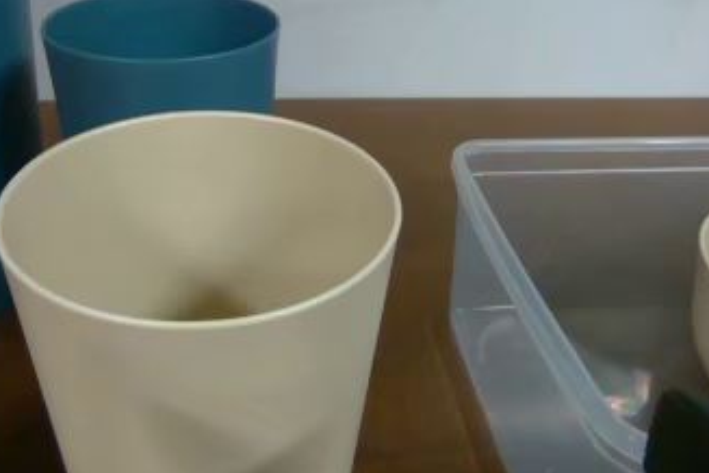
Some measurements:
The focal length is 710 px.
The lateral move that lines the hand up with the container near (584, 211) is 5.3 inches to the right.
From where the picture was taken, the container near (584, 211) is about 14.1 inches away.
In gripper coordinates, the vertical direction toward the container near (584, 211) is down.
